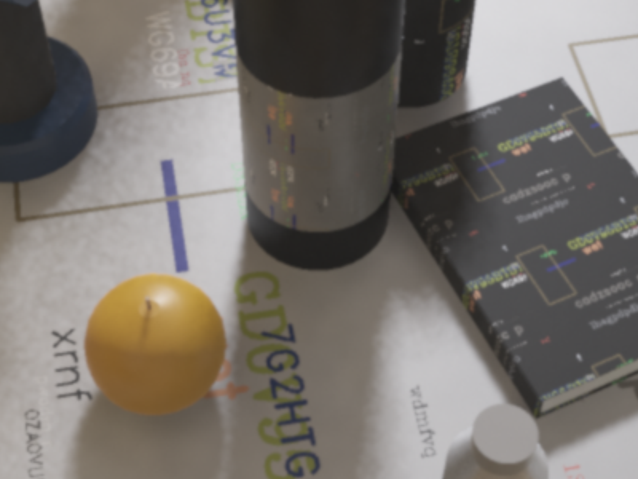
The range from the camera to the book @ (557, 246) is 79.9 cm.
Along the camera's viewing axis, the surface at (635, 427) is 75.4 cm out.
The surface at (136, 340) appears at a camera distance of 70.6 cm.
From the lens, the surface at (444, 32) is about 82.8 cm away.
From the viewpoint, the surface at (490, 15) is farther than the surface at (606, 352) by approximately 17.8 cm.
The scene depth at the surface at (233, 463) is 74.0 cm.
The photo places the surface at (122, 395) at a depth of 71.7 cm.
